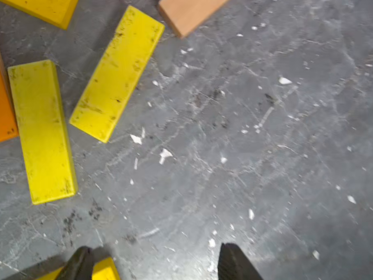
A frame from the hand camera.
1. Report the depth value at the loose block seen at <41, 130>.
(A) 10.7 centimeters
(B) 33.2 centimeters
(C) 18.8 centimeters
(C) 18.8 centimeters
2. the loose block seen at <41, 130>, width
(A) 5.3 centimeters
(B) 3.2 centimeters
(B) 3.2 centimeters
